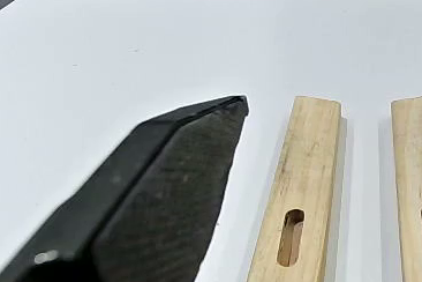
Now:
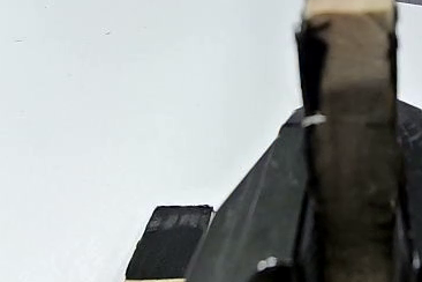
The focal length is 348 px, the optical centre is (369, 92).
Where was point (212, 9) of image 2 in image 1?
[213, 21]
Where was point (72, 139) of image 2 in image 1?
[121, 124]
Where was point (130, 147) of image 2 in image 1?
hidden
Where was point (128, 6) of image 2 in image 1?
[151, 28]
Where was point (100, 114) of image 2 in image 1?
[138, 107]
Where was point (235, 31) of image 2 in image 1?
[231, 35]
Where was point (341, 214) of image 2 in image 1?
moved
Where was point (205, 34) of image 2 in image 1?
[208, 40]
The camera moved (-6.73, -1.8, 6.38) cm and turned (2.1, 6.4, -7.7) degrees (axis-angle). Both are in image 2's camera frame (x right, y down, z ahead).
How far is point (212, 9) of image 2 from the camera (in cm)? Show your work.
Match in image 1: (213, 21)
Lens distortion: small
Corrected for the turn = (213, 21) rotated by (-2.1, -6.4, 7.7) degrees = (176, 7)
Parallax in x = 176 - 212 = -36 px
Pixels from centre = 176 - 369 = -193 px
Depth = (focal length * move right - pixels from centre * move ahead) / parallax = (348 * (-6.73) - (-193) * 6.38) / (-36) = (-2342.04 - (-1231.34)) / (-36) = -1110.7 / (-36) = 30.9 cm
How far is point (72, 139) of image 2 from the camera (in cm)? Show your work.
Match in image 1: (121, 124)
Lens distortion: small
Corrected for the turn = (121, 124) rotated by (-2.1, -6.4, 7.7) degrees = (53, 101)
Parallax in y = 101 - 139 = -38 px
Pixels from centre = 101 - 92 = 9 px
Depth = (focal length * move down - pixels from centre * move ahead) / parallax = (348 * (-1.8) - 9 * 6.38) / (-38) = (-626.4 - 57.42) / (-38) = -683.82 / (-38) = 18.0 cm
